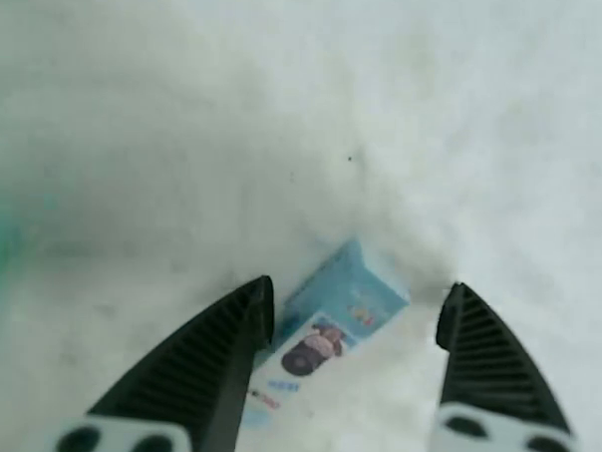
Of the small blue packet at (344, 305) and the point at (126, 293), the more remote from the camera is the point at (126, 293).
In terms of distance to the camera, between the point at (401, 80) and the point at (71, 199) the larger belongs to the point at (71, 199).
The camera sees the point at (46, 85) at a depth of 5.0 in.
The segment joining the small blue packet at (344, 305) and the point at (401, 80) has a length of 2.5 in.
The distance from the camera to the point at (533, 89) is 4.6 in.
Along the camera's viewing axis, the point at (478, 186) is 4.9 in out.
